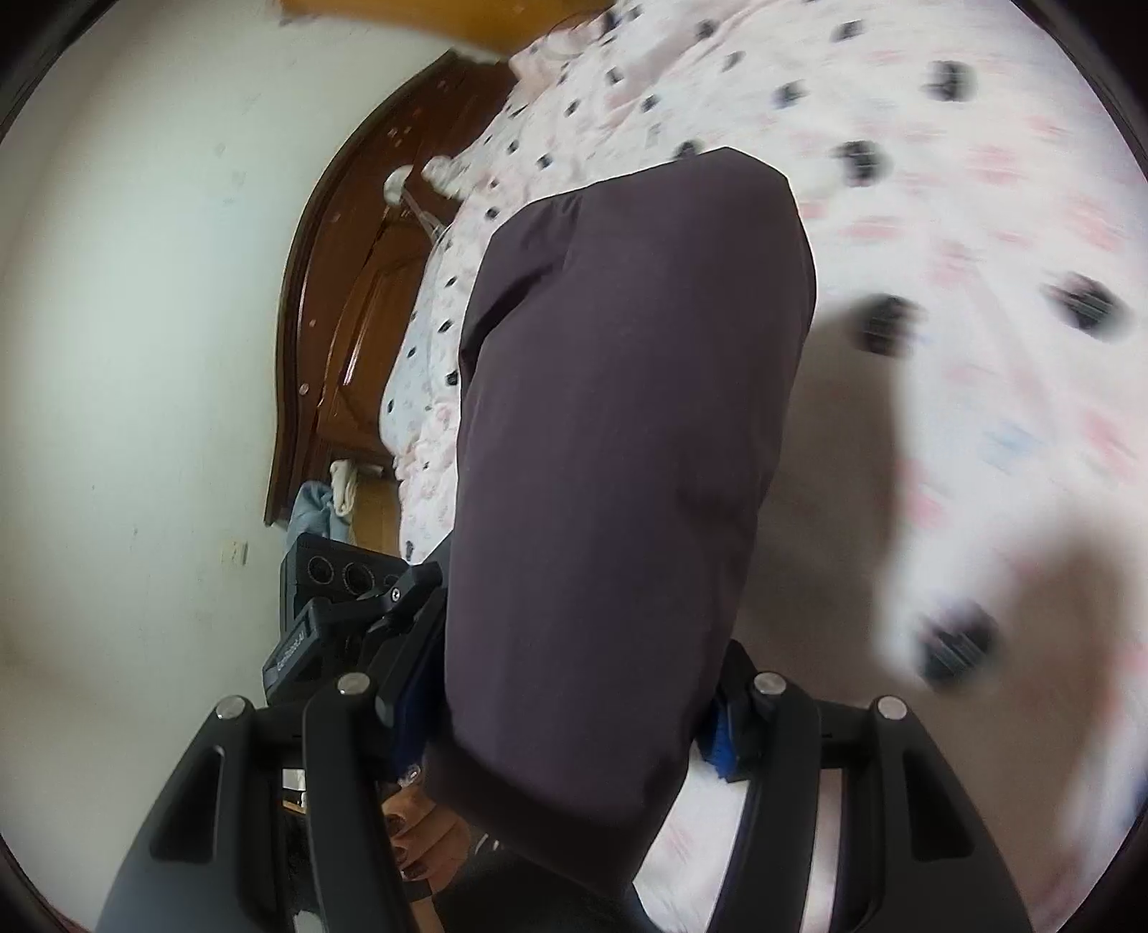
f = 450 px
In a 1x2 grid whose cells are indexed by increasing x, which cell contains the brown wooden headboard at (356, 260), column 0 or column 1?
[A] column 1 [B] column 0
B
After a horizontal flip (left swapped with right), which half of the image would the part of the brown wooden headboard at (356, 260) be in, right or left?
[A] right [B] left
A
